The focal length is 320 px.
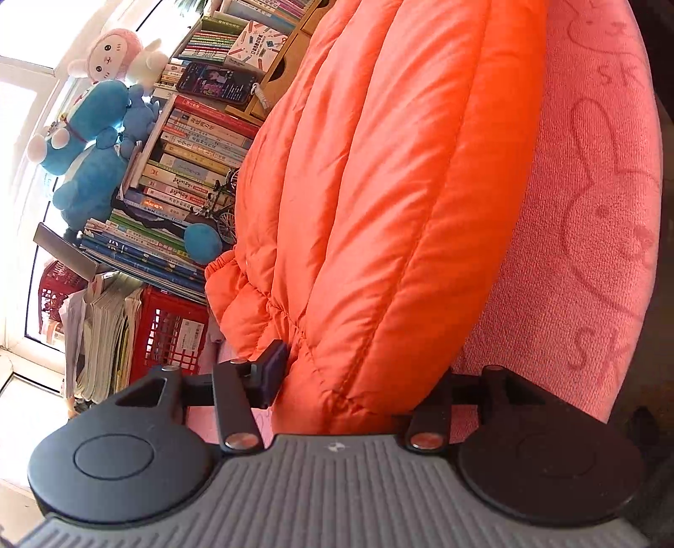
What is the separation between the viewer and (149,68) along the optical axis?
0.471m

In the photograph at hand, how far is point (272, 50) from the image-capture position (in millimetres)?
524

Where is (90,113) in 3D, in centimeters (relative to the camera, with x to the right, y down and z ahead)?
(-46.6, -30.3, 40.2)

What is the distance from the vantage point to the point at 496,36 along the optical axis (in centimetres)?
6.5

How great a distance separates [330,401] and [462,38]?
0.370ft

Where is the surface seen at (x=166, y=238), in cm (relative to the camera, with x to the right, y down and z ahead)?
(-31.1, -6.3, 51.7)

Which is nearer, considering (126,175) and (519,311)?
(519,311)

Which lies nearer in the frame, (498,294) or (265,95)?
(498,294)

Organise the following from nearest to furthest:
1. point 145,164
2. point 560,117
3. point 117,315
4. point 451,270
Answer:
point 451,270
point 560,117
point 117,315
point 145,164

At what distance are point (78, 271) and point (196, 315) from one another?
0.246 m

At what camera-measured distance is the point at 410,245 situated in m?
0.075

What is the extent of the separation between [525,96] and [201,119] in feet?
2.020

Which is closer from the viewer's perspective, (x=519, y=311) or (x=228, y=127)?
(x=519, y=311)

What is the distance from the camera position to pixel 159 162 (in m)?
0.523

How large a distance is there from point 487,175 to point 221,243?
0.536 meters

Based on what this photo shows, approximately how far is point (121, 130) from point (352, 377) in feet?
2.203

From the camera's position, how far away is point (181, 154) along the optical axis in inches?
21.11

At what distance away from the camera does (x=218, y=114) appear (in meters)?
0.515

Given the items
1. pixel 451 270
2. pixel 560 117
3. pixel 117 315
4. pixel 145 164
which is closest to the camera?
pixel 451 270

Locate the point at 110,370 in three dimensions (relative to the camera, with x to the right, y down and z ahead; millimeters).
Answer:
(-396, 171, 427)

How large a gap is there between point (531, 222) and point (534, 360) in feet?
0.194

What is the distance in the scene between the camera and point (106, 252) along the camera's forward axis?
1.490ft

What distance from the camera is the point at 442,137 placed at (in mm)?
71
